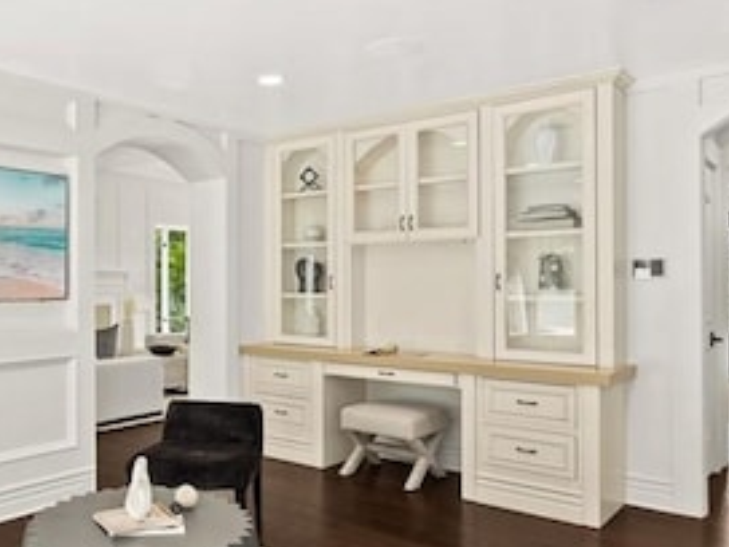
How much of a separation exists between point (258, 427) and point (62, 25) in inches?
84.2

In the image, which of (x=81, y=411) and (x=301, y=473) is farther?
(x=301, y=473)

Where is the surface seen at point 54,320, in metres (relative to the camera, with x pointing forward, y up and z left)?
(4.00, -0.27, 1.80)

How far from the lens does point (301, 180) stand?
18.0 feet

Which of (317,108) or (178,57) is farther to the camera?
(317,108)

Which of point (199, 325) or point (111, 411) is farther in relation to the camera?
point (111, 411)

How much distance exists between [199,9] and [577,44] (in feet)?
6.14

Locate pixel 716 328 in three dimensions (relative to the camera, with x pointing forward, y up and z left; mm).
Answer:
(5289, -350, -2102)

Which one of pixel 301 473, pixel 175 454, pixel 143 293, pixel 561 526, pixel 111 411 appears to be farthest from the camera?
pixel 143 293

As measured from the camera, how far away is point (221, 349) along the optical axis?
5276 mm

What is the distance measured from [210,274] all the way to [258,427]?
1877 millimetres

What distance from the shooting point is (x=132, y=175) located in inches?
313

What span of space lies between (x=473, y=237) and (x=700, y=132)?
126cm

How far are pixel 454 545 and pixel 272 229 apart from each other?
2.65 meters

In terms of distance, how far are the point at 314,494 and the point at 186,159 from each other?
2.39 meters

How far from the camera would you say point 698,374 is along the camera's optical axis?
4.46 meters

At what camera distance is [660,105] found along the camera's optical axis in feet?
15.2

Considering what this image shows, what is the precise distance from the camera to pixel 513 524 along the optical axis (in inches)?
163

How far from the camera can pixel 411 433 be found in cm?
471

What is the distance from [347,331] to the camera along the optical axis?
522 centimetres

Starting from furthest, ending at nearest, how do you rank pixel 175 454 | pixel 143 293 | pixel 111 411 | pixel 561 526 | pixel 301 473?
pixel 143 293 > pixel 111 411 > pixel 301 473 > pixel 561 526 > pixel 175 454

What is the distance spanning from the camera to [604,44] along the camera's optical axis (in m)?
3.93

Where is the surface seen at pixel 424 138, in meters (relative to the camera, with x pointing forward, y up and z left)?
(5.06, 0.88, -0.34)
